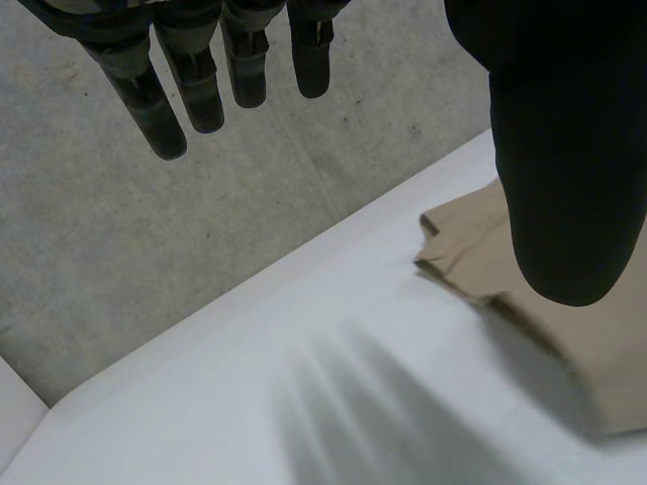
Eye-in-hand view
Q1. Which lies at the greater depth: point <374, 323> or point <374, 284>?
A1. point <374, 284>

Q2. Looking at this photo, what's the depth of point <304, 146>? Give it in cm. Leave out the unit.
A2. 69.4

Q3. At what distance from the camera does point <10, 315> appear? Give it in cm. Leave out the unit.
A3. 60.7

